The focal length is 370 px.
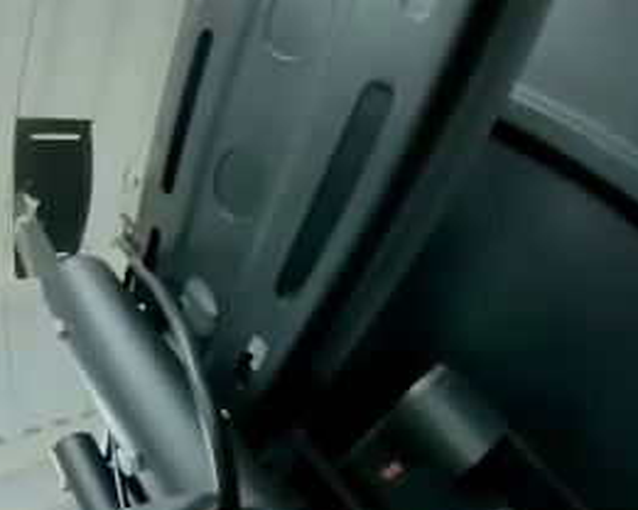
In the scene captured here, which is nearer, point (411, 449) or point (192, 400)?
point (192, 400)

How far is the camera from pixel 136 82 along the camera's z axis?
1497mm

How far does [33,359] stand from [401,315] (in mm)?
2357

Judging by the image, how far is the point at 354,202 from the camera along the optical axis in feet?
0.407

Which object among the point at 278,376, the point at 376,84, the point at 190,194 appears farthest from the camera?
the point at 190,194

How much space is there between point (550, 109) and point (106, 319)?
238 mm

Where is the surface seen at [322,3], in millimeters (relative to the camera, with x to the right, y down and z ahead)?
(5, -89, 122)

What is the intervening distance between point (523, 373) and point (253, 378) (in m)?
0.129

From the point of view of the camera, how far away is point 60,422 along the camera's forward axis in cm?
212.8

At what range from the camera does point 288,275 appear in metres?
0.143

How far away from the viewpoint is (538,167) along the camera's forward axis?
165mm

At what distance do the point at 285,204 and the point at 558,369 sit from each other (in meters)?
0.144

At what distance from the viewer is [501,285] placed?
17.7cm

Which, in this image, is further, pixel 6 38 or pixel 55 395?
pixel 55 395

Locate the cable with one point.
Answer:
(204, 400)

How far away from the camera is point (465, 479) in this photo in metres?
0.163

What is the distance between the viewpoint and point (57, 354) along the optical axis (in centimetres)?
185.0

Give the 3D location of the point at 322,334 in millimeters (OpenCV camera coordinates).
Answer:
(2, 31, 144)
